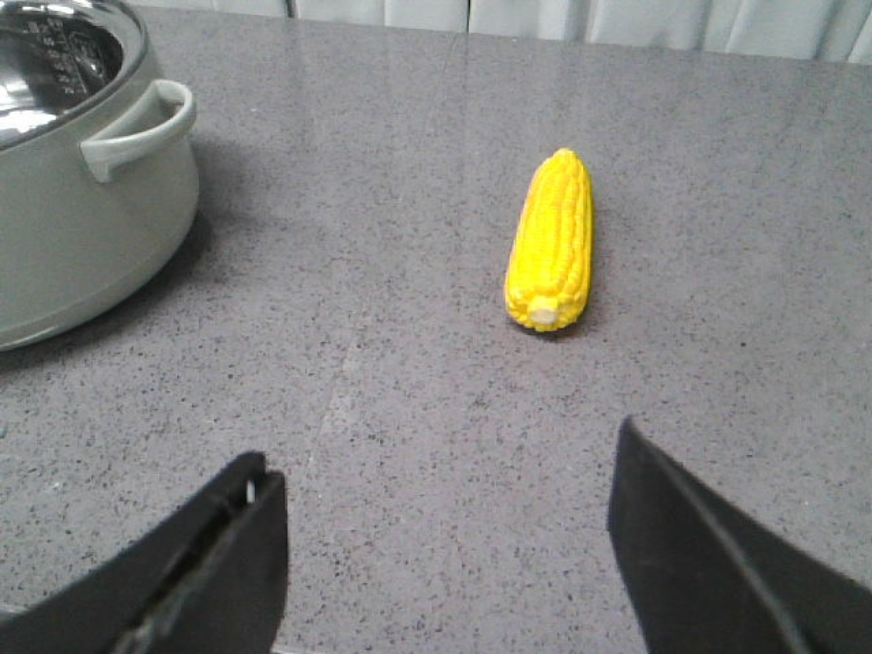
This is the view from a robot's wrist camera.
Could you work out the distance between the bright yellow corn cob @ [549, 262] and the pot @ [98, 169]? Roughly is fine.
251 mm

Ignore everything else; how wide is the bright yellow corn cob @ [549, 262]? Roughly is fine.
48 mm

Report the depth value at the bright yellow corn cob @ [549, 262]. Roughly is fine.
396 mm

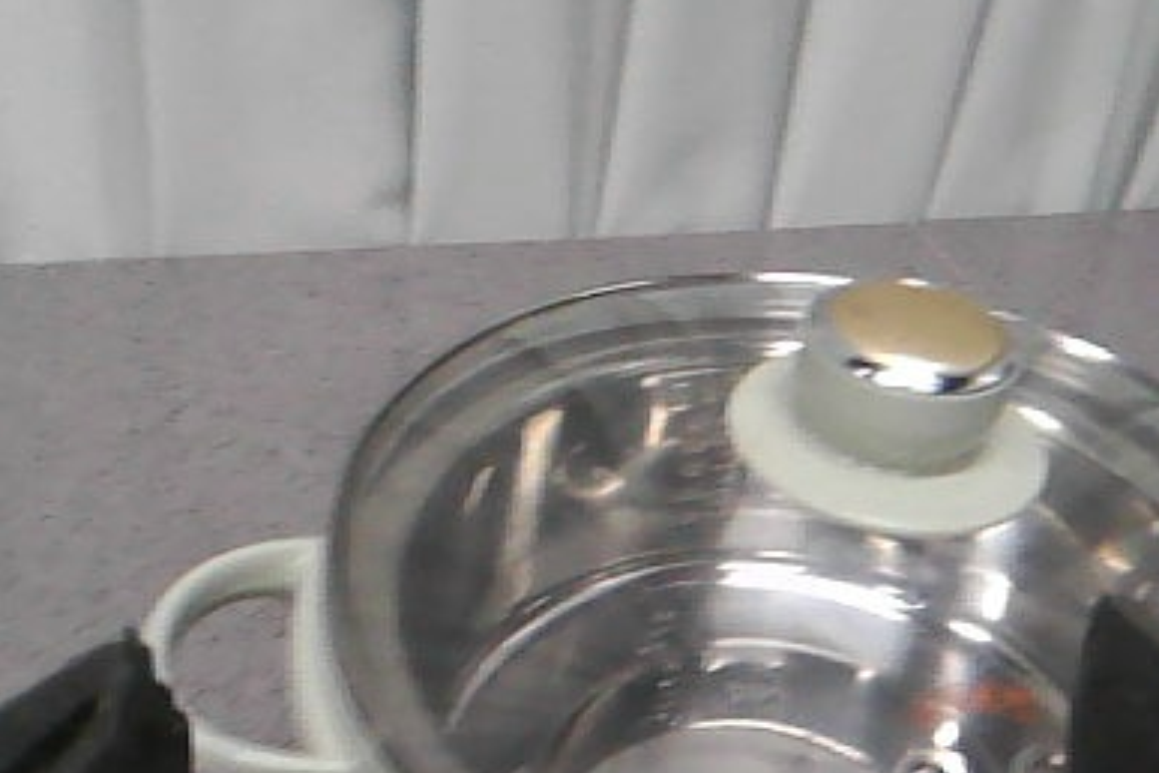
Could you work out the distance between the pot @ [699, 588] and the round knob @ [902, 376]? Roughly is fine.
163 mm

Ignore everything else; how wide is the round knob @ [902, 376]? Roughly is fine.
40 mm

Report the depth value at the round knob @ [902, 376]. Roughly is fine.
291 mm

